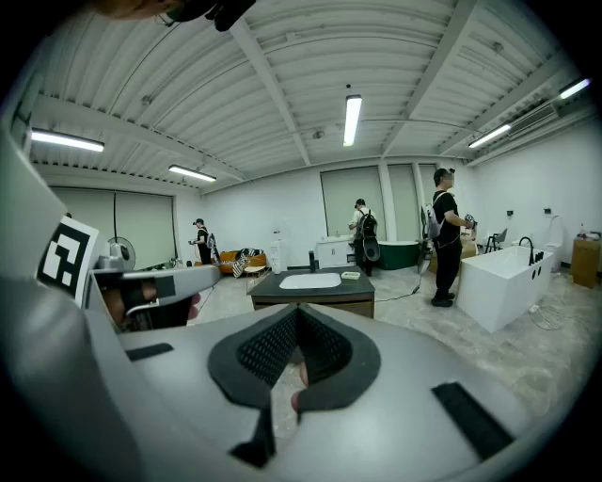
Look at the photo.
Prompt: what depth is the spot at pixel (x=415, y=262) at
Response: I'd say 2.66 meters.

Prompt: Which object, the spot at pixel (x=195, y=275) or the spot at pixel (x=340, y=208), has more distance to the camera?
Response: The spot at pixel (x=340, y=208) is farther.

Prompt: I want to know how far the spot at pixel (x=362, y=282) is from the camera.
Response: The camera is 0.84 meters from the spot at pixel (x=362, y=282).

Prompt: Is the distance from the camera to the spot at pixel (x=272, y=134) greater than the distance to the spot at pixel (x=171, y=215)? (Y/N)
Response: N

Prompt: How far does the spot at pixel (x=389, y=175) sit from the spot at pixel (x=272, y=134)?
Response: About 3.00 meters, straight-line.

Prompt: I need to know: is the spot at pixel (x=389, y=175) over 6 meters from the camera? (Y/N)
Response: N

